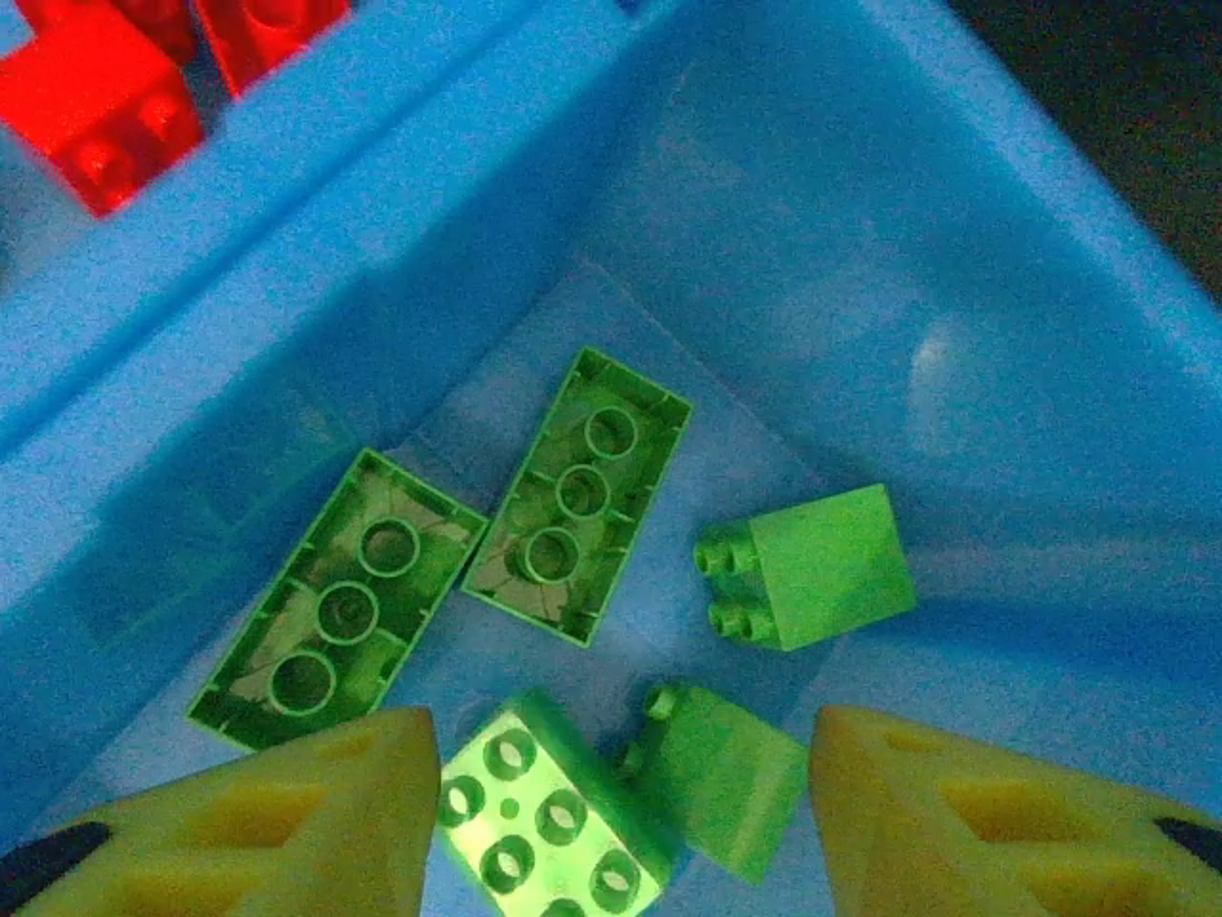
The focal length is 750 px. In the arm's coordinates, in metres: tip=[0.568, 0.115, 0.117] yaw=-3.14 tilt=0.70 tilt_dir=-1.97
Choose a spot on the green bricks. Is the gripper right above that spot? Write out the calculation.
Green bricks: at (573, 493)
Spot straight below the gripper: (502, 675)
Error right in the picture ≈ 0.014 m
Error up in the picture ≈ 0.043 m
Picture right, in the arm's axes = (cos(yaw), sin(yaw)) = (cos(-3.14), sin(-3.14)) = (-1.000, -0.002)
Picture up, in the arm's axes = (-sin(yaw), cos(yaw)) = (0.002, -1.000)
Move = error right * picture right + error up * picture up = 0.014 * (-1.000, -0.002) + 0.043 * (0.002, -1.000) = (-0.014, -0.043) m
New position = tip + move = (0.568, 0.115) + (-0.014, -0.043) = (0.554, 0.072) m
Distance to move = sqrt((-0.014)^2 + (-0.043)^2) = 0.045 m
Lined up (within 0.02 m)? 0.045 >= 0.02, so no
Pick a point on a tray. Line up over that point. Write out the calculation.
Tray: at (898, 268)
Spot straight below the gripper: (502, 675)
Error right in the picture ≈ 0.053 m
Error up in the picture ≈ 0.074 m
Picture right, in the arm's axes = (cos(yaw), sin(yaw)) = (cos(-3.14), sin(-3.14)) = (-1.000, -0.002)
Picture up, in the arm's axes = (-sin(yaw), cos(yaw)) = (0.002, -1.000)
Move = error right * picture right + error up * picture up = 0.053 * (-1.000, -0.002) + 0.074 * (0.002, -1.000) = (-0.053, -0.074) m
New position = tip + move = (0.568, 0.115) + (-0.053, -0.074) = (0.515, 0.041) m
Distance to move = sqrt((-0.053)^2 + (-0.074)^2) = 0.091 m
Lined up already (within 0.02 m)? 0.091 >= 0.02, so no
